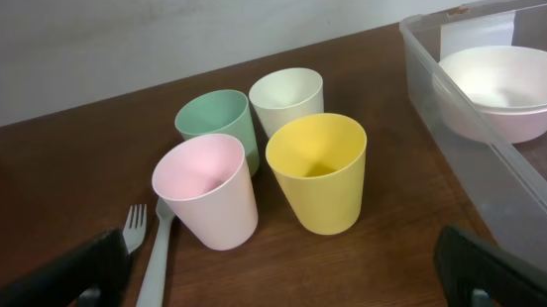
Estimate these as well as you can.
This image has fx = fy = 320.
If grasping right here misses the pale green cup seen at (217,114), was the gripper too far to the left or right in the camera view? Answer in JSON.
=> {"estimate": "right"}
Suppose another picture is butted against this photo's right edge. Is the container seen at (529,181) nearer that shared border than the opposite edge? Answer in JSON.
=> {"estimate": "yes"}
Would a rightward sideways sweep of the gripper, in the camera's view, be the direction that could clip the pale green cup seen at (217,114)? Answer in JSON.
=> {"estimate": "no"}
